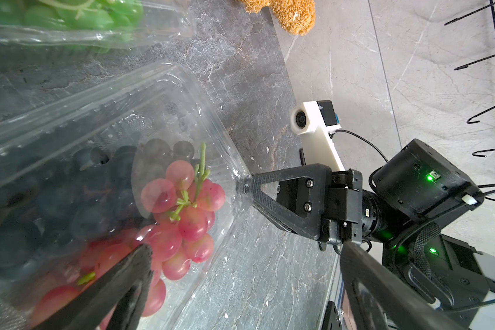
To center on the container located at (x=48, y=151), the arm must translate left.
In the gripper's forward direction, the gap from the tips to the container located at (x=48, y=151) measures 4.9 cm.
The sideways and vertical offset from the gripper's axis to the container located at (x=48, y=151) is 12.8 cm to the left and 2.9 cm up.
